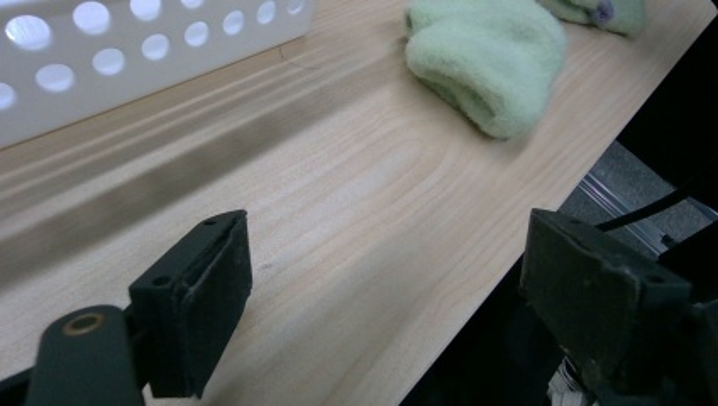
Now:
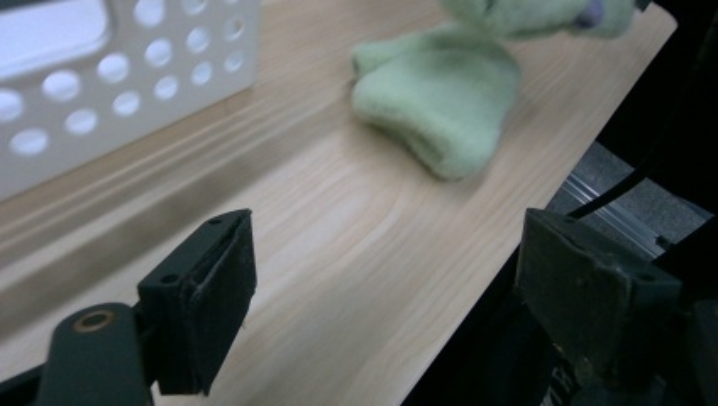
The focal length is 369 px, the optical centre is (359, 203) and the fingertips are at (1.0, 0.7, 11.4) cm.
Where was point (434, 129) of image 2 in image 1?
[489, 85]
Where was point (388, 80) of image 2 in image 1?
[446, 34]
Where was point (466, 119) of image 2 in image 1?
[519, 78]
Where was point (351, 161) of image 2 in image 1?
[402, 114]
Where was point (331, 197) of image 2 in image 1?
[383, 146]
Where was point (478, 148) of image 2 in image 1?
[529, 107]
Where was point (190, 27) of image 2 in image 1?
out of view
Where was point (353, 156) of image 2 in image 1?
[404, 109]
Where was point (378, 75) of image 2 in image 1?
[435, 29]
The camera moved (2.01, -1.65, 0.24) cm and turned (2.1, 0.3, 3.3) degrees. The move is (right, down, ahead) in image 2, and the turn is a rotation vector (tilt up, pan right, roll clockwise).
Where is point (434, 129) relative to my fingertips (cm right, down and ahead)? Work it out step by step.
Same point in image 1: (489, 85)
Lens distortion: small
Without the rotation = (489, 85) rotated by (-2.1, -0.3, -3.3) degrees = (479, 93)
Parallax in x = 479 - 434 = 45 px
Pixels from centre = 479 - 359 = 120 px
Depth = (focal length * move right - pixels from centre * move ahead) / parallax = (369 * 2.01 - 120 * 0.24) / 45 = (741.69 - 28.8) / 45 = 712.89 / 45 = 15.8 cm
Right of the camera = (x - centre x) * depth / focal length = (434 - 359) * 15.8 / 369 = 3.2 cm
Down from the camera = (y - centre y) * depth / focal length = (129 - 203) * 15.8 / 369 = -3.2 cm
Offset = (right, down, depth) - fingertips = (3.2, -3.2, 15.8) - (1.0, 0.7, 11.4) = (2.2, -3.9, 4.4) cm
Between the fingers? no
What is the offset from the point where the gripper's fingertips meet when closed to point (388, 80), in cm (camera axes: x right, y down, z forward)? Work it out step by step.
Same point in image 1: (446, 34)
Lens distortion: small
Without the rotation = (446, 34) rotated by (-2.1, -0.3, -3.3) degrees = (433, 46)
Parallax in x = 433 - 388 = 45 px
Pixels from centre = 433 - 359 = 74 px
Depth = (focal length * move right - pixels from centre * move ahead) / parallax = (369 * 2.01 - 74 * 0.24) / 45 = (741.69 - 17.76) / 45 = 723.93 / 45 = 16.1 cm
Right of the camera = (x - centre x) * depth / focal length = (388 - 359) * 16.1 / 369 = 1.3 cm
Down from the camera = (y - centre y) * depth / focal length = (80 - 203) * 16.1 / 369 = -5.4 cm
Offset = (right, down, depth) - fingertips = (1.3, -5.4, 16.1) - (1.0, 0.7, 11.4) = (0.3, -6.1, 4.7) cm
Between the fingers? no
